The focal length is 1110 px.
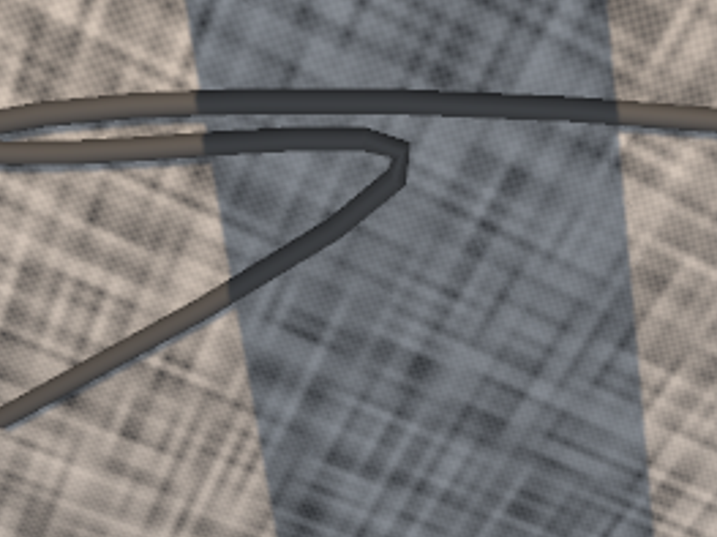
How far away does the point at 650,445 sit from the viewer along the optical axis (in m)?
0.271

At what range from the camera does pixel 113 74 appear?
0.249 metres

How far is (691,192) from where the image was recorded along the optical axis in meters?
0.241

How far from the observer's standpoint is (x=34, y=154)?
254mm

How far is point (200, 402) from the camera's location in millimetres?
283

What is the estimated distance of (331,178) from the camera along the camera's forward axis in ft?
0.826

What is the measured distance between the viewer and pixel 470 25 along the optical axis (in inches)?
9.15

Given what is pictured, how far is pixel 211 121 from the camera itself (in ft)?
0.821

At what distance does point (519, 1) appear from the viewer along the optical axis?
0.751 feet
